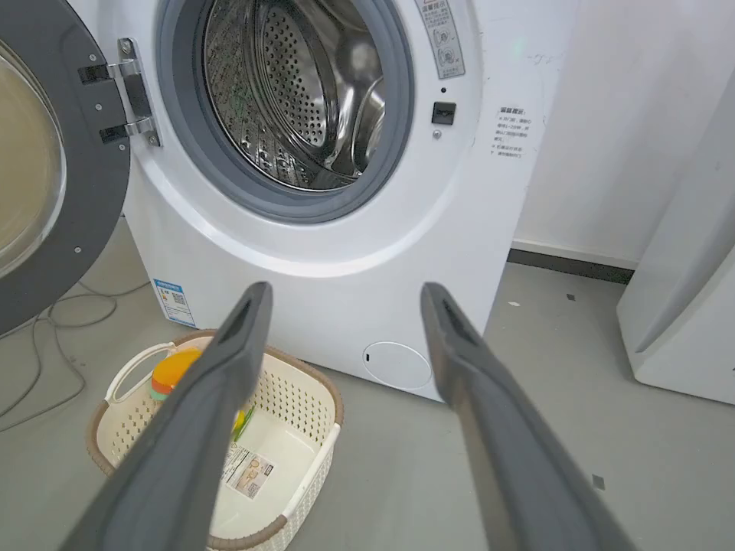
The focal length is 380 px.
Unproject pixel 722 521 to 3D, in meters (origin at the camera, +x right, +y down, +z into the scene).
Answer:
(0.505, 0.351, 0.542)

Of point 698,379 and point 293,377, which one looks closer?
point 293,377

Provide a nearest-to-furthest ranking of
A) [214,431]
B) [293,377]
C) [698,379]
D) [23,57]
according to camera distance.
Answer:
[214,431], [23,57], [293,377], [698,379]

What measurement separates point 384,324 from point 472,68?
35.7 centimetres

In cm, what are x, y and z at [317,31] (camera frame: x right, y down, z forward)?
(-9.9, -48.2, 72.4)

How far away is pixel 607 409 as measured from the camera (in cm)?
68.8

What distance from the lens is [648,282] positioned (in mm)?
732

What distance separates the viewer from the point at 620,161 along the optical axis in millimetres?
812

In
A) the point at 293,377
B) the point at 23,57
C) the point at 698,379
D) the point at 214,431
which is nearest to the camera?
the point at 214,431

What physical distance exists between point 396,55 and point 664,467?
0.719m

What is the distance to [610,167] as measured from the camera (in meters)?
0.825

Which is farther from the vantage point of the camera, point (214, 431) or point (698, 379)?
point (698, 379)

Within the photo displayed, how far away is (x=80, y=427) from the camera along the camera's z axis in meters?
0.608

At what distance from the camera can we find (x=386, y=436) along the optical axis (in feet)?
2.059

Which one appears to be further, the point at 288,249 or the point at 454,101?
the point at 288,249

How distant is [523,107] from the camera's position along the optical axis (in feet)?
1.173

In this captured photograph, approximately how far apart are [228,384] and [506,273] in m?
1.002

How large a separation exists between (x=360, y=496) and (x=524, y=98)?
0.549 metres

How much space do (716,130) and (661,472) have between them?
531 mm

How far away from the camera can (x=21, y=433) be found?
1.942 ft

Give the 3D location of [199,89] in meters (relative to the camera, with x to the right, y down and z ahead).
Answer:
(-0.246, -0.274, 0.526)

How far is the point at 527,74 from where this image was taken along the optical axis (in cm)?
34.2

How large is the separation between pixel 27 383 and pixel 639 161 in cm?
131.3
